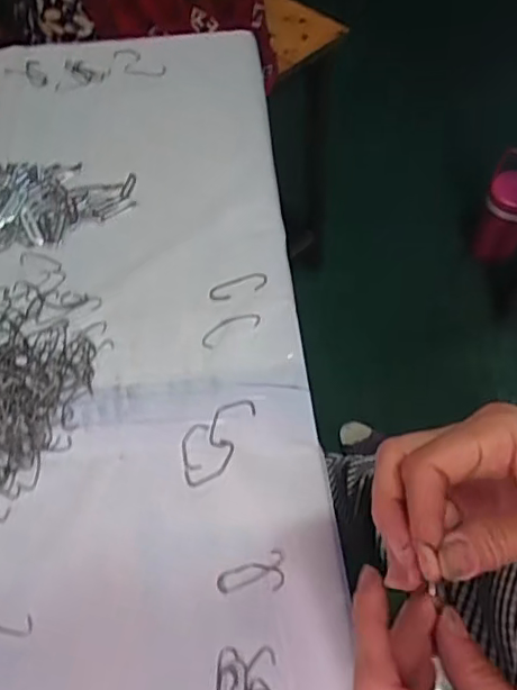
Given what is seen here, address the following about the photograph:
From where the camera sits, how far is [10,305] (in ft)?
1.701

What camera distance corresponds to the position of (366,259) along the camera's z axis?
1620mm

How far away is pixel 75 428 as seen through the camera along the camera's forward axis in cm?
46.3

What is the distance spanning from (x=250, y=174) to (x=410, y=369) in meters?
0.816

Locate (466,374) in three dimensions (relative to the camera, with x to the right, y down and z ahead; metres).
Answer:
(0.421, 0.058, 1.299)

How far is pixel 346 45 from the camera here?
3.397 ft

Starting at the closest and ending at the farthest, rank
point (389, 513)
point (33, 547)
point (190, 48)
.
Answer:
point (389, 513)
point (33, 547)
point (190, 48)

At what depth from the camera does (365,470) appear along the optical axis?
2.958ft

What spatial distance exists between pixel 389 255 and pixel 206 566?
1319mm

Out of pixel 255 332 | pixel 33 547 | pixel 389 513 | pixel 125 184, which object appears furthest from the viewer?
pixel 125 184

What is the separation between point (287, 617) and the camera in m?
0.401

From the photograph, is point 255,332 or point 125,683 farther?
point 255,332

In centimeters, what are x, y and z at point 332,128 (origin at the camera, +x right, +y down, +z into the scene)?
(15.2, -44.8, 127.8)

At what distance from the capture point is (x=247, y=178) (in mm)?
590

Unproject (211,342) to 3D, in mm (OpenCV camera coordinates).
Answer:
(-37, -3, 499)

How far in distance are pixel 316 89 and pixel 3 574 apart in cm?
101.0

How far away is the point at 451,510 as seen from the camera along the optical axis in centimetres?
30.6

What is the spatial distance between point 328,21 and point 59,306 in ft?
2.393

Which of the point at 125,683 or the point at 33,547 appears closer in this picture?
the point at 125,683

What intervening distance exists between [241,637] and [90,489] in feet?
0.449

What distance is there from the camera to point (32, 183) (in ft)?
1.865

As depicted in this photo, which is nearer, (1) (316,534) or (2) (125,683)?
(2) (125,683)

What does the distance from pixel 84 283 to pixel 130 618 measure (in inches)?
10.30
